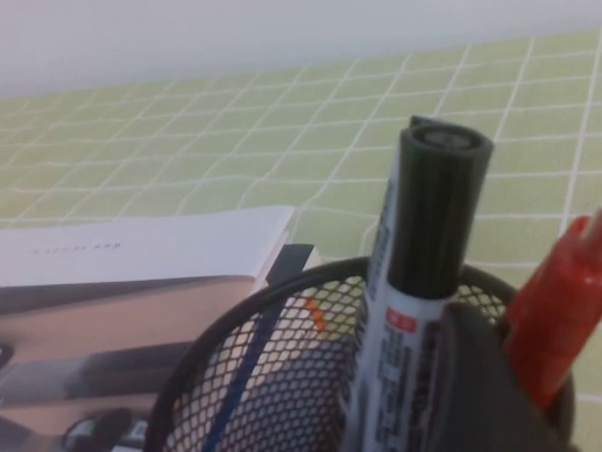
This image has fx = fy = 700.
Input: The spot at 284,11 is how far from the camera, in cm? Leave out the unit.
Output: 61.2
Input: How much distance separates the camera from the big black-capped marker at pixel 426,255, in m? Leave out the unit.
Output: 0.133
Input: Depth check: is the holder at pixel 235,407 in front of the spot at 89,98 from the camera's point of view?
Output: yes
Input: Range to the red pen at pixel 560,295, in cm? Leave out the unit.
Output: 10.9
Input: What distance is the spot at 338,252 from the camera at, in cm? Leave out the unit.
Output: 37.2
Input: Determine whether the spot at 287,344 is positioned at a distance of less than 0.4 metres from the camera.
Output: yes
